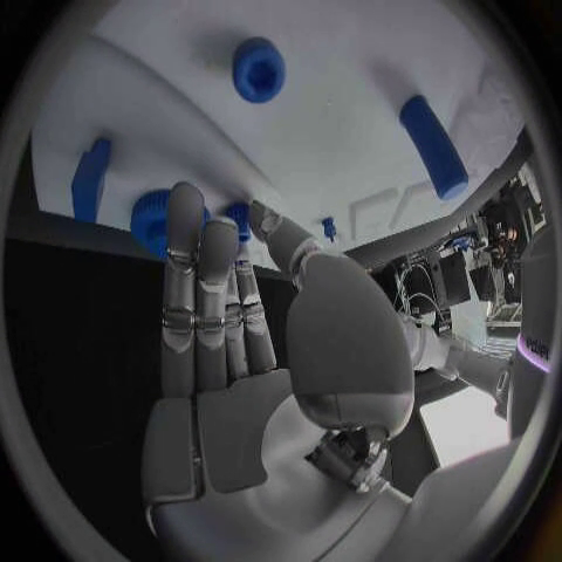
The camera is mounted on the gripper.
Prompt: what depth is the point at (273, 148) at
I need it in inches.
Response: 3.1 inches

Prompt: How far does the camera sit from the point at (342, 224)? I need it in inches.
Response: 7.2 inches

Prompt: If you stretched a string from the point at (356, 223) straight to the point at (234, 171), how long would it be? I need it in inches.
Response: 5.8 inches

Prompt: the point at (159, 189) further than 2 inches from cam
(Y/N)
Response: Y

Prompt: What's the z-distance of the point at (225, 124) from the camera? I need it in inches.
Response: 2.3 inches

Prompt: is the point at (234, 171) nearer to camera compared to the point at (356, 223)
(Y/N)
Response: Y

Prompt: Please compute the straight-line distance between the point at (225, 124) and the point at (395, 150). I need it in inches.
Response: 4.4 inches

